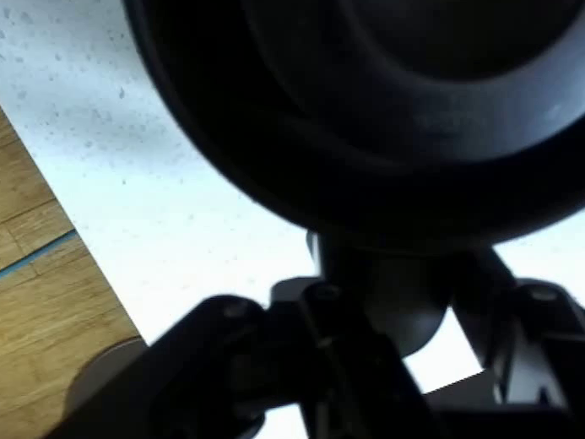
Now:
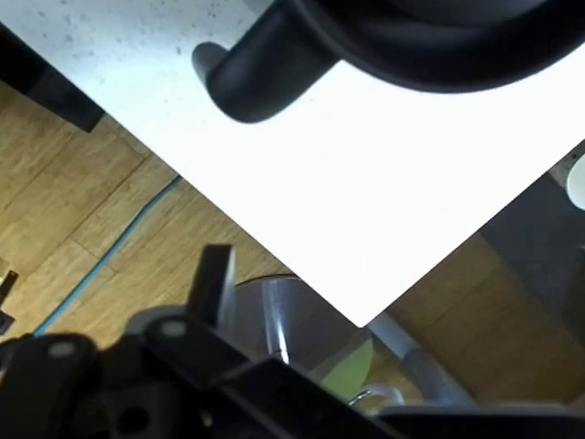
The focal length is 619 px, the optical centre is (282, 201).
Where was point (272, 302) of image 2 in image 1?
hidden
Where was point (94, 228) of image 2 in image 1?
[33, 225]
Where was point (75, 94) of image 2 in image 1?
hidden
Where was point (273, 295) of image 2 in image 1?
hidden
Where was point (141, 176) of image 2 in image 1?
hidden
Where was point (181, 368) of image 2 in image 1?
on the gripper
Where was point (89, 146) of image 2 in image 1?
hidden
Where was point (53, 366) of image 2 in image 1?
on the gripper
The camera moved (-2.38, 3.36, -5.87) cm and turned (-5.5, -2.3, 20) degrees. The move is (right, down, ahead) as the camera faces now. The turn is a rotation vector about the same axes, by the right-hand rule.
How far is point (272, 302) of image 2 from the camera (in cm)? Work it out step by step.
Match in image 1: hidden, so can't triangulate
Estimated depth ≈ 147.6 cm
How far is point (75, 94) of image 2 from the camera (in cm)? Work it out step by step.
Match in image 1: hidden, so can't triangulate
Estimated depth ≈ 111.7 cm
